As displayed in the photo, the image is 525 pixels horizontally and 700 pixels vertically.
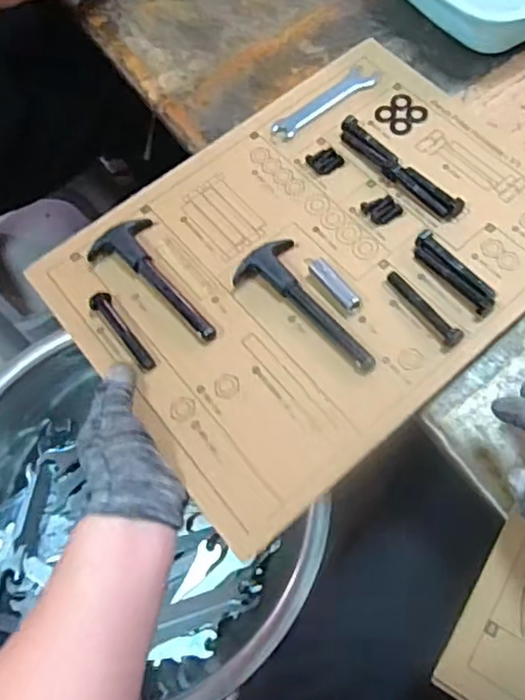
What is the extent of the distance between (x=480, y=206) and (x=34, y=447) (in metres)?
0.503

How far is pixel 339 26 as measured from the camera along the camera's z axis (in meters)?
0.603

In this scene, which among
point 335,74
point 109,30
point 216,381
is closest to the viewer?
point 216,381

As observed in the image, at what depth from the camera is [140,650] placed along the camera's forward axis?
394 mm

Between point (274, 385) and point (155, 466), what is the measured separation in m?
0.094

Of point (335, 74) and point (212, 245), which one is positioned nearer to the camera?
point (212, 245)

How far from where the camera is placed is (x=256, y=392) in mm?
458

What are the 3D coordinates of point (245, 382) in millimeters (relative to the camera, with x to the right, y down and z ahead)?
(-10, 22, 464)

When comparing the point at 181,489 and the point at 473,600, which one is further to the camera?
the point at 181,489

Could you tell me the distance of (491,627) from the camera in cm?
36.9

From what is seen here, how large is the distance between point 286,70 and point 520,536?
18.05 inches

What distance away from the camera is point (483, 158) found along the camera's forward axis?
508 mm

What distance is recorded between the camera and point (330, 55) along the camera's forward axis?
1.929 feet

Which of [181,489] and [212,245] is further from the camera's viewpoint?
[212,245]

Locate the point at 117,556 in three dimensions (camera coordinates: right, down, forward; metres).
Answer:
(-0.082, 0.120, 0.401)

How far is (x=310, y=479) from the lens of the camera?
422mm

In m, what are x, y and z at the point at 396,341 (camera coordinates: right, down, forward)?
(0.099, -0.007, 0.453)

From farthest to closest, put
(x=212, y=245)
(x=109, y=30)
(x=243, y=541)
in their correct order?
(x=109, y=30), (x=212, y=245), (x=243, y=541)

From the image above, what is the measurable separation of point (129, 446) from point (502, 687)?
26.6 centimetres

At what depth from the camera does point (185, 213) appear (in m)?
0.542

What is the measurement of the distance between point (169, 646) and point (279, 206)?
1.309ft

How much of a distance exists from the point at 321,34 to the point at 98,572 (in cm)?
50.8

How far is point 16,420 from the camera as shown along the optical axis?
718 millimetres
